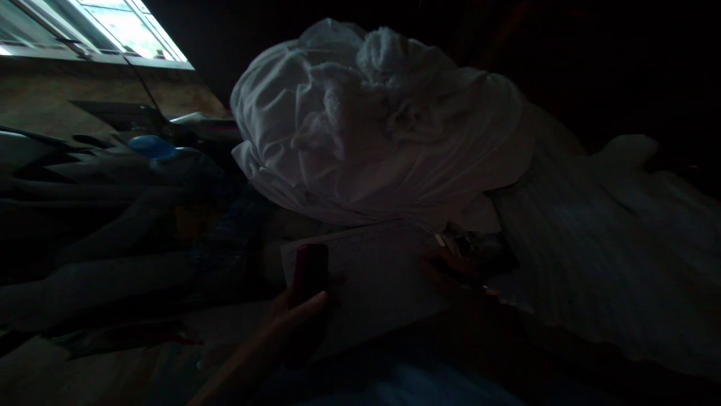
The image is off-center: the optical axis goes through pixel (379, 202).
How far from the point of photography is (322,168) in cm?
17.0

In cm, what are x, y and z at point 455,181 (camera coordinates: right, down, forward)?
(9.9, -3.6, 23.3)

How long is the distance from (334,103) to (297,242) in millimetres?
282

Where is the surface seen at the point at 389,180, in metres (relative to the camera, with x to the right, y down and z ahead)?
(0.011, -0.032, 0.199)

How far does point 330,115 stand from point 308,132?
0.093 feet

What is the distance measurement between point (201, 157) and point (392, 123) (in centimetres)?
27.9

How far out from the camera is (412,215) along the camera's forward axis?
339mm

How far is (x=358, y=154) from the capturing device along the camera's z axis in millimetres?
191

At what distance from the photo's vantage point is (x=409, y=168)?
0.20 meters

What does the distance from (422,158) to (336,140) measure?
0.09 meters

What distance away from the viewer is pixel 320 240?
0.33 meters

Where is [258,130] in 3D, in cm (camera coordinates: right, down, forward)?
(-11.4, -8.9, 16.7)

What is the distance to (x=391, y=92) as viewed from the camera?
0.18 meters

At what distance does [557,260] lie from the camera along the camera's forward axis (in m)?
0.31

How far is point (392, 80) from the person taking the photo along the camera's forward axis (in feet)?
0.58

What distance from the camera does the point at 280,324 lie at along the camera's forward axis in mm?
186
